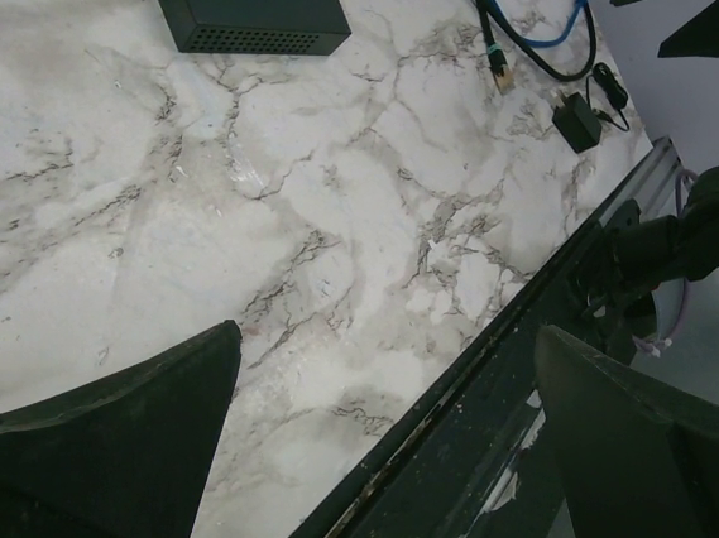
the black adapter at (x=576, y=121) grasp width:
4 cm.
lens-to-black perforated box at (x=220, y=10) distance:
24 cm.
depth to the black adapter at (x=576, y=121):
49 cm.
